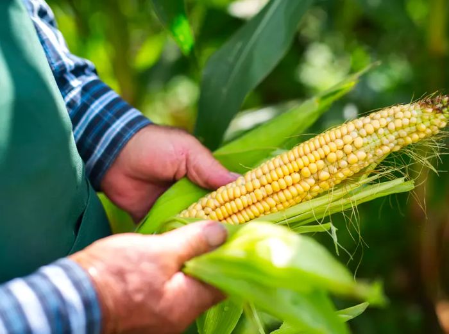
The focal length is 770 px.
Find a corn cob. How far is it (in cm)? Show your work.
Location: (322, 163)
Edges: (184, 217), (448, 103)
Apparent size = √((448 - 184)² + (217 - 103)²) = 288 px
Real size ≈ 20.0 cm
Depth = focal length × real size / apparent size = 770 × 20.0 / 288 = 53.5 cm
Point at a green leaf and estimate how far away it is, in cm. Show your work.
Location: (247, 152)
Edges: (137, 229), (368, 67)
Apparent size = √((368 - 137)² + (229 - 67)²) = 282 px
Real size ≈ 22.7 cm
Depth = focal length × real size / apparent size = 770 × 22.7 / 282 = 62.0 cm
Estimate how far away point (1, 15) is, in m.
0.452
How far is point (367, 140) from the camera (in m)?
0.527
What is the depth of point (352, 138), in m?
0.527
